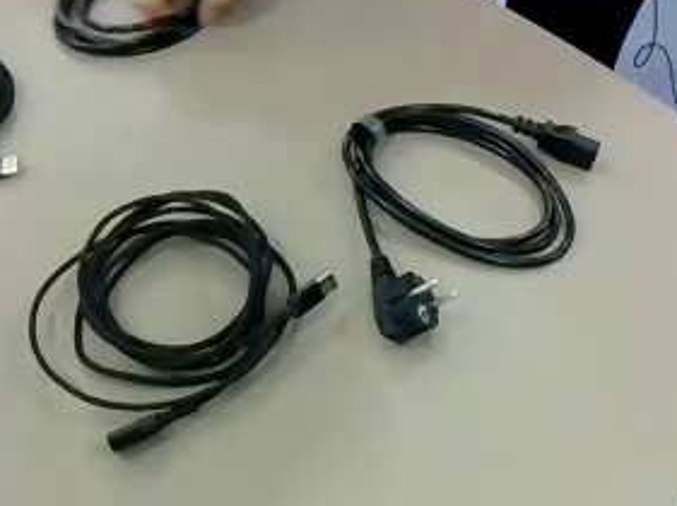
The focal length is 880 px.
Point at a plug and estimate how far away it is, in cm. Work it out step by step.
Position in the image: (408, 299)
Edge pixels: (371, 291), (437, 321)
Span in pixels = √((437 - 371)² + (321 - 291)²) = 72 px
Actual span ≈ 4.3 cm
Distance from the camera = focal length × actual span / span in pixels = 880 × 4.3 / 72 = 52.6 cm
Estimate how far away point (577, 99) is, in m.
0.63
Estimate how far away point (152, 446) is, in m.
0.49
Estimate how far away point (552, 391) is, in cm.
50.7
